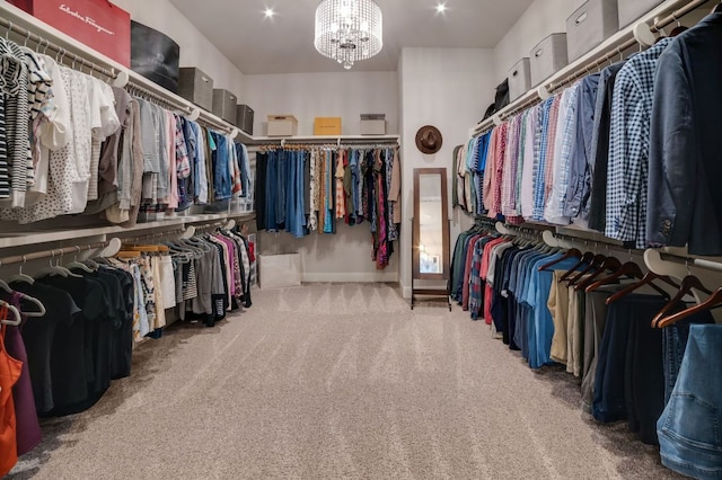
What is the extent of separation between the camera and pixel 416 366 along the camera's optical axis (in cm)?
244

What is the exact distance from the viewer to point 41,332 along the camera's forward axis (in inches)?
63.7

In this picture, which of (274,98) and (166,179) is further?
(274,98)

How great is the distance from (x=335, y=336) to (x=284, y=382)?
81 cm

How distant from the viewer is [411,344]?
2.83 meters

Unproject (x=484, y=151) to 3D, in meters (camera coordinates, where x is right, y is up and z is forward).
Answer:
(1.05, 0.75, 3.30)

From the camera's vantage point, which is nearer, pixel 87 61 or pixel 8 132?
pixel 8 132

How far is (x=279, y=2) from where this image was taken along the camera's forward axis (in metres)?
3.32

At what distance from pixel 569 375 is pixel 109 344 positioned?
2.51 meters

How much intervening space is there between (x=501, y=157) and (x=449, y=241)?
49.7 inches

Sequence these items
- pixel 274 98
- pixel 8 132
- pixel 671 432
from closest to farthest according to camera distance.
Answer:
pixel 671 432, pixel 8 132, pixel 274 98

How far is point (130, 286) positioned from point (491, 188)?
254 centimetres

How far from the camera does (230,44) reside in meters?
4.16

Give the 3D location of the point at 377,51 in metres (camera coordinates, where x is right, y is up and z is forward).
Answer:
(0.12, 1.38, 2.83)

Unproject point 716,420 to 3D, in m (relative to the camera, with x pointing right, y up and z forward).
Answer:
(0.98, -0.50, 1.07)

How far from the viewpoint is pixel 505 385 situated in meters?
2.16

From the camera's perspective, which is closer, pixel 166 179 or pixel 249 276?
pixel 166 179

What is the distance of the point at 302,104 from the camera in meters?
5.14

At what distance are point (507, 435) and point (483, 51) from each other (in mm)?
3939

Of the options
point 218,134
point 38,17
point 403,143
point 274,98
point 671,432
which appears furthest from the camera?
point 274,98

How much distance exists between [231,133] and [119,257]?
1958 mm

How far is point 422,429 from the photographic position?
1.75 m

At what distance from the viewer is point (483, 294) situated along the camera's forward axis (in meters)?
3.38
